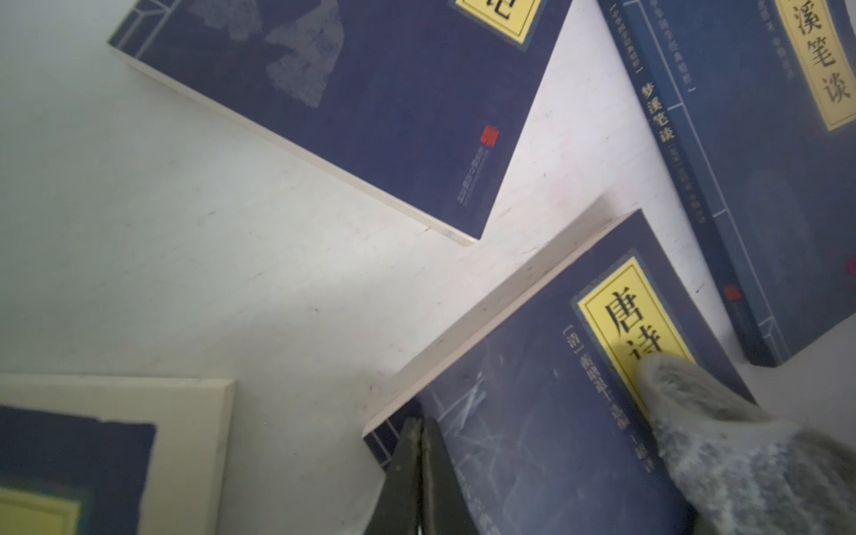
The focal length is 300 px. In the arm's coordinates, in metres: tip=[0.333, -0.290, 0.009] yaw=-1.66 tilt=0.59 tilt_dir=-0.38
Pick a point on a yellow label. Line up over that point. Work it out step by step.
Yellow label: pixel (630, 324)
Spot straight below the gripper: (420, 423)
Gap right in the picture ≈ 0.076 m
Gap up in the picture ≈ 0.031 m
Picture right, in the arm's axes = (cos(yaw), sin(yaw)) = (cos(-1.66), sin(-1.66)) = (-0.089, -0.996)
Picture up, in the arm's axes = (-sin(yaw), cos(yaw)) = (0.996, -0.089)
Move = gap right × picture right + gap up × picture up = 0.076 × (-0.089, -0.996) + 0.031 × (0.996, -0.089) = (0.024, -0.078) m
Target = tip + move = (0.333, -0.290) + (0.024, -0.078) = (0.357, -0.368) m
Length of the move = √(0.024² + (-0.078)²) = 0.082 m
Already lined up (within 0.02 m)? 0.082 ≥ 0.02, so no
